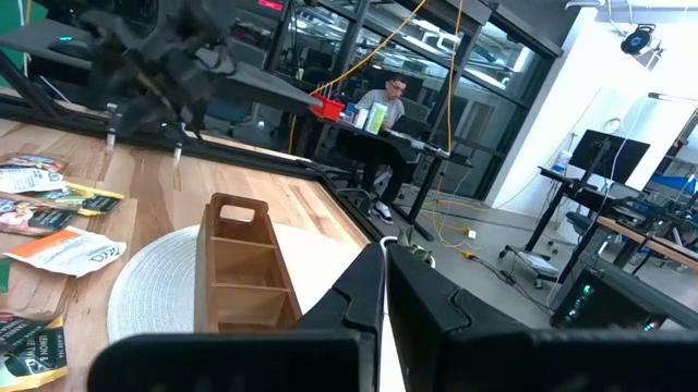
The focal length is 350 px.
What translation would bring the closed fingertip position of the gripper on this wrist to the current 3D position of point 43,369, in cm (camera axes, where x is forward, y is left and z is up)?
(11.7, 21.2, -9.4)

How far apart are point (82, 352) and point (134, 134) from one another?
541mm

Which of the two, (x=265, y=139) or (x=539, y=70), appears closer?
(x=265, y=139)

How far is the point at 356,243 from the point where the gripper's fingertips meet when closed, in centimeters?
49.2

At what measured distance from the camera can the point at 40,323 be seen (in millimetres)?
253

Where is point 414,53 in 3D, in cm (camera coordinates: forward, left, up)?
(392.9, -68.4, 160.1)

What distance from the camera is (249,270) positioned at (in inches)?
15.27

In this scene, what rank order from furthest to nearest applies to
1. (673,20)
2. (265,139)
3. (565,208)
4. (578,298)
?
(673,20), (565,208), (265,139), (578,298)

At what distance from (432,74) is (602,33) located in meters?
2.488

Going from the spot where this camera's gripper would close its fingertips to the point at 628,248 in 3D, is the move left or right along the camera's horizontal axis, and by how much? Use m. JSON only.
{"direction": "right", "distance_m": 1.897}

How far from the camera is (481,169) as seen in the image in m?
5.049

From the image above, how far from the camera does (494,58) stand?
461.8 centimetres

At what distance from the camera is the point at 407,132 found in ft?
10.705

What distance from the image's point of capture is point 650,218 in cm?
243.4

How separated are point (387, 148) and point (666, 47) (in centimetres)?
383.2

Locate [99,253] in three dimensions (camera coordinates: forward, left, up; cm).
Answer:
(34.1, 24.9, -5.5)

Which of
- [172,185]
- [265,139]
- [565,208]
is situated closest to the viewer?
[172,185]

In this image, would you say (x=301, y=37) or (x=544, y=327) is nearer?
(x=544, y=327)

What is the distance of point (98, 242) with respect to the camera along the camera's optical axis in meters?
0.355

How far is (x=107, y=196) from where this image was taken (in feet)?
1.487

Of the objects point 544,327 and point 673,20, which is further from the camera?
point 673,20

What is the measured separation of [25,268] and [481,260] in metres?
3.254

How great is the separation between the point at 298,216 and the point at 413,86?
3.695 metres

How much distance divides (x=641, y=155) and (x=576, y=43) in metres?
2.745

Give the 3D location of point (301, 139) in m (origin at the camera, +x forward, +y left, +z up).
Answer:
(3.161, 0.468, 0.510)

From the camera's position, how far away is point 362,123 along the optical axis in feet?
9.511

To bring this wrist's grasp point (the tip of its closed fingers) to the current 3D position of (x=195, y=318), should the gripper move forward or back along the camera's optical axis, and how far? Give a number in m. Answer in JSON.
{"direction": "forward", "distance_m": 0.196}
